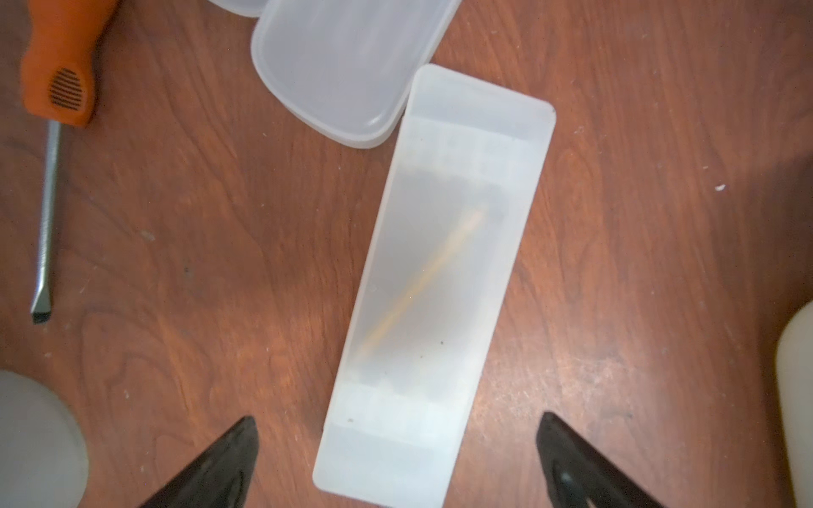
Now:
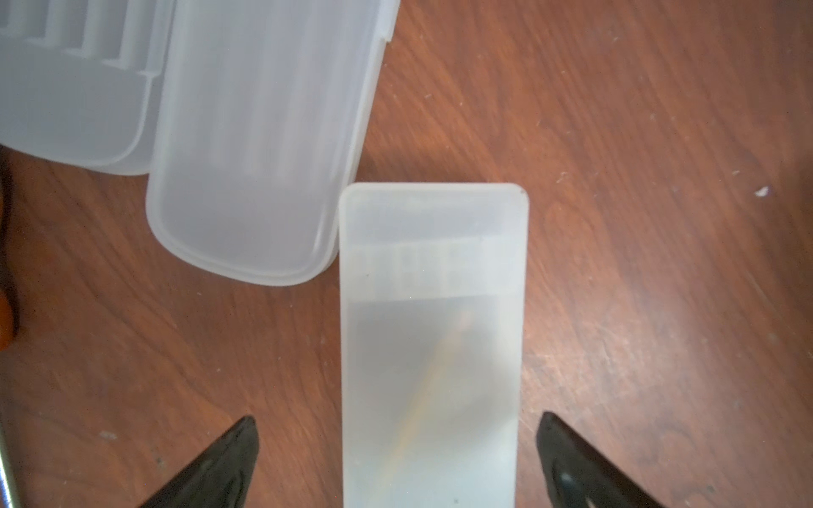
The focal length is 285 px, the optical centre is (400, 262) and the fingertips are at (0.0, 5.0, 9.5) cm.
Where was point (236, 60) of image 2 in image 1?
out of view
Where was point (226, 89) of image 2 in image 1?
out of view
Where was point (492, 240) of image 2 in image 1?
[521, 143]
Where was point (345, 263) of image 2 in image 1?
[404, 129]
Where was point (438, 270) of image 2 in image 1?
[473, 156]
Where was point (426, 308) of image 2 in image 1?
[456, 186]
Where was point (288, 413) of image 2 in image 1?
[312, 259]
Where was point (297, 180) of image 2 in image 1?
[380, 62]
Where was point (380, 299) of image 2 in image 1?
[422, 167]
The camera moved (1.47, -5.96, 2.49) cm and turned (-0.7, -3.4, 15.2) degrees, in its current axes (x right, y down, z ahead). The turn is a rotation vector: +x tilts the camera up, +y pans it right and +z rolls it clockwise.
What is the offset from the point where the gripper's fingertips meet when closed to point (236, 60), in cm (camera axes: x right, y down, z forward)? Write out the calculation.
Same point in image 1: out of view, so can't triangulate
Depth by eye ≈ 11.7 cm
Right of the camera ≈ -6.7 cm
Down from the camera ≈ -7.8 cm
Offset = (right, down, depth) - fingertips = (-6.7, -7.8, 11.7) - (0.0, 5.0, 9.5) = (-6.7, -12.8, 2.2) cm
Between the fingers? no
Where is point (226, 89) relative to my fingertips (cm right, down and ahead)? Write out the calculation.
Same point in image 1: out of view, so can't triangulate
Depth by eye ≈ 11.7 cm
Right of the camera ≈ -7.1 cm
Down from the camera ≈ -6.6 cm
Offset = (right, down, depth) - fingertips = (-7.1, -6.6, 11.7) - (0.0, 5.0, 9.5) = (-7.1, -11.6, 2.2) cm
Between the fingers? no
